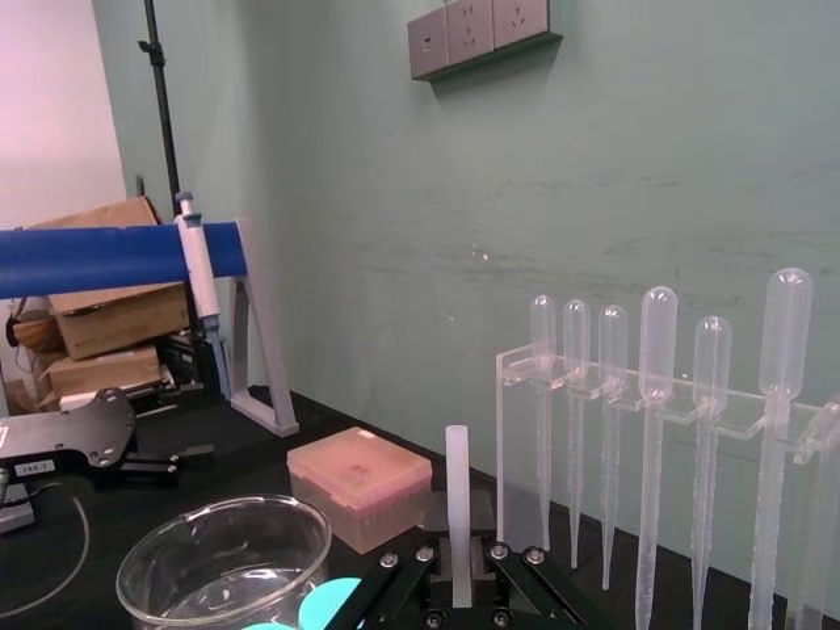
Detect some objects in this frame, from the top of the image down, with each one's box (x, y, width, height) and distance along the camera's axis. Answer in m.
- cardboard box: [32, 197, 157, 163]; 1.627 m
- clear plastic pipette: [748, 268, 64, 362]; 0.195 m
- clear plastic pipette: [635, 286, 42, 344]; 0.222 m
- clear plastic pipette: [530, 295, 26, 255]; 0.282 m
- clear plastic pipette: [563, 299, 28, 269]; 0.264 m
- clear plastic pipette: [598, 304, 31, 287]; 0.249 m
- clear plastic pipette: [692, 316, 39, 314]; 0.210 m
- clear acrylic rack: [496, 345, 344, 285]; 0.309 m
- cardboard box: [43, 346, 118, 54]; 1.605 m
- pink plastic box: [287, 428, 145, 126]; 0.420 m
- clear glass dish: [117, 495, 215, 135]; 0.285 m
- turquoise round cap: [299, 578, 62, 52]; 0.195 m

